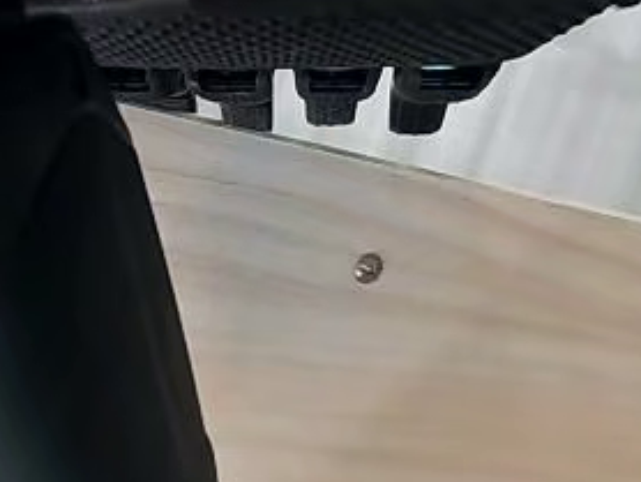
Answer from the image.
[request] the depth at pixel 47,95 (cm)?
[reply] 5.4 cm.
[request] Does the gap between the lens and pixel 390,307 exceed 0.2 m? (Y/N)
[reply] Y.
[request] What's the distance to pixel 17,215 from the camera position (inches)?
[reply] 1.9 in.
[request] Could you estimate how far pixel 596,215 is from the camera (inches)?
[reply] 11.5 in.
